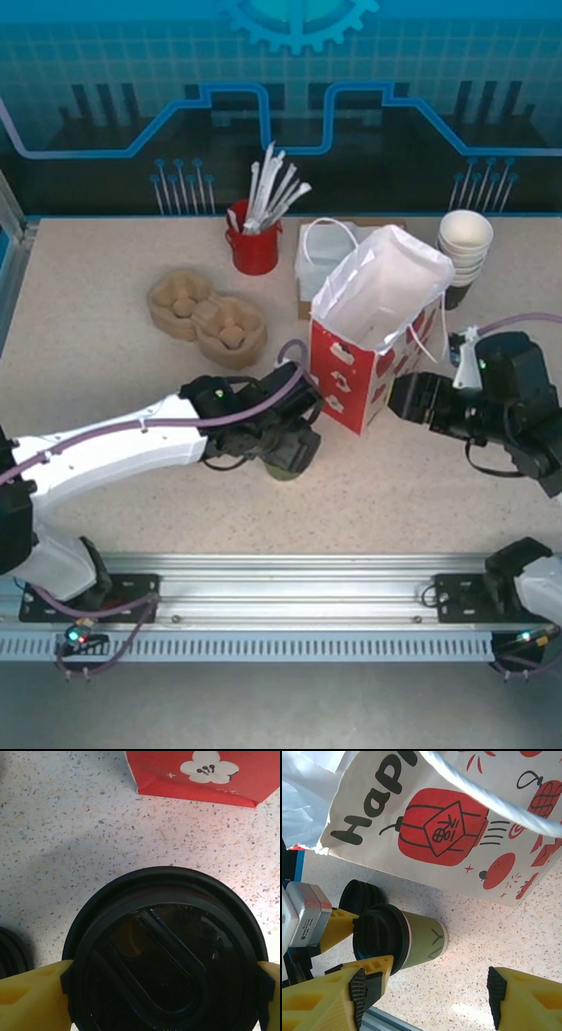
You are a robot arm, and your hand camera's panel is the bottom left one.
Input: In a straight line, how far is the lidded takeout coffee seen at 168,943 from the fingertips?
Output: Distance is 1.5 cm.
